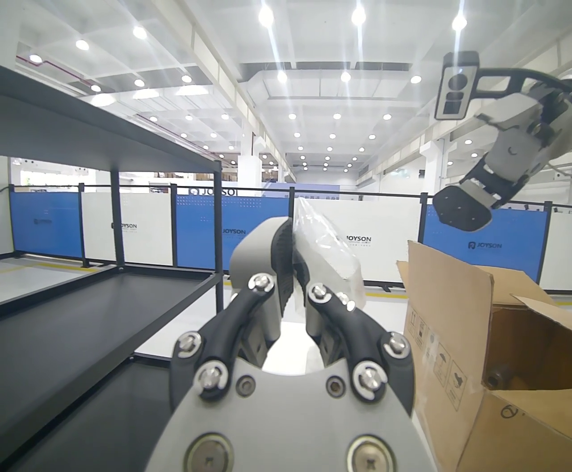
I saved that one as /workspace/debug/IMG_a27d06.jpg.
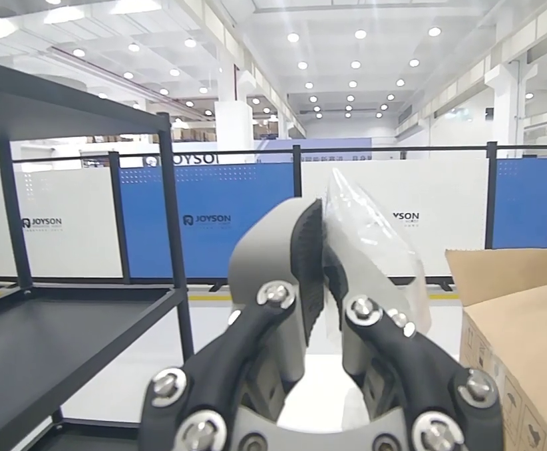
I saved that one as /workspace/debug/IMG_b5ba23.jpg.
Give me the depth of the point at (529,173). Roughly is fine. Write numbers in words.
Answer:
two hundred ten centimetres
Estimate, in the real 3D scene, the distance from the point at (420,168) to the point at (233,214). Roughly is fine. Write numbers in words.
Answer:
one hundred forty-seven centimetres
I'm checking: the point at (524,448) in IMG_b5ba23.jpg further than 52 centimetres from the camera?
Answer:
no
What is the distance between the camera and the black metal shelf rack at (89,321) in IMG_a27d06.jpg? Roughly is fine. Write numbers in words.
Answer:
thirty-eight centimetres
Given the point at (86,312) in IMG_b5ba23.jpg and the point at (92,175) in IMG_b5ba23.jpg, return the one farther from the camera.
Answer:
the point at (92,175) in IMG_b5ba23.jpg
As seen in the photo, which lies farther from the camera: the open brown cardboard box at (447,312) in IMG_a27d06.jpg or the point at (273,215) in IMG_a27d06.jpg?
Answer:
the point at (273,215) in IMG_a27d06.jpg
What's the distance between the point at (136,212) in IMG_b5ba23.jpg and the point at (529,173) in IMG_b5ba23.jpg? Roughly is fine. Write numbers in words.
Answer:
three hundred seven centimetres
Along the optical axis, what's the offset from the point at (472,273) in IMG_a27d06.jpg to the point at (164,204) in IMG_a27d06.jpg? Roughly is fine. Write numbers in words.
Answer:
two hundred thirty-nine centimetres
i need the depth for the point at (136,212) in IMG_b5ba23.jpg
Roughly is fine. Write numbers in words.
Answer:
two hundred seventy-two centimetres
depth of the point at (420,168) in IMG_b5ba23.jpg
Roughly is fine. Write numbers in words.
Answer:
two hundred twenty-five centimetres
